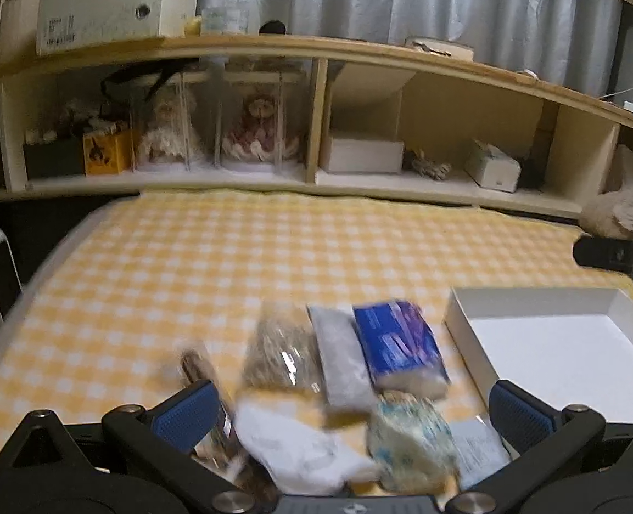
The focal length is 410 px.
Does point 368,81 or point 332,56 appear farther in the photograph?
point 368,81

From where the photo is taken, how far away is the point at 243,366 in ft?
1.279

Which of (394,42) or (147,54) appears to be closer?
(147,54)

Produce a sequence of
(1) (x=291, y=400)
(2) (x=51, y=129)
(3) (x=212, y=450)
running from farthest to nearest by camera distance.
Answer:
(2) (x=51, y=129) > (1) (x=291, y=400) > (3) (x=212, y=450)

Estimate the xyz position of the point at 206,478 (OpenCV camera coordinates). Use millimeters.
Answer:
(-21, 40, 66)

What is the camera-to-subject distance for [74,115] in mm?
793

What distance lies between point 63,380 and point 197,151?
60.5 cm

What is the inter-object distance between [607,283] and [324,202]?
566mm

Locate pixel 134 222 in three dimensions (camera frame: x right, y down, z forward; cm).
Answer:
(-30.6, -6.1, 63.9)

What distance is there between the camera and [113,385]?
0.359m

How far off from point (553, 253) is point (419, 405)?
53.2 cm

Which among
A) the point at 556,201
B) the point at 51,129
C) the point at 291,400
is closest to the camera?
the point at 291,400

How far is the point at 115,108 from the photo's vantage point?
78.7 centimetres

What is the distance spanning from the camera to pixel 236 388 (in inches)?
15.29

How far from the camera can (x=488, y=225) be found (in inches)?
29.96

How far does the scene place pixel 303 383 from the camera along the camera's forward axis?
0.390 meters

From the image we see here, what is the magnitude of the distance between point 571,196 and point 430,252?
0.568 meters

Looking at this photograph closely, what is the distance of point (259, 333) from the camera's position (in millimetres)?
410

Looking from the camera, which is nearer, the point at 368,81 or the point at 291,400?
the point at 291,400

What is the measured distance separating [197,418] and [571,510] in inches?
4.18

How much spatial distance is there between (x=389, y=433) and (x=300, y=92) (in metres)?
0.667

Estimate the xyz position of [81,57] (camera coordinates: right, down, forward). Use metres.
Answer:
(-0.458, -0.389, 0.625)

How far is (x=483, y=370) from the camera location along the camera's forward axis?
1.306 ft
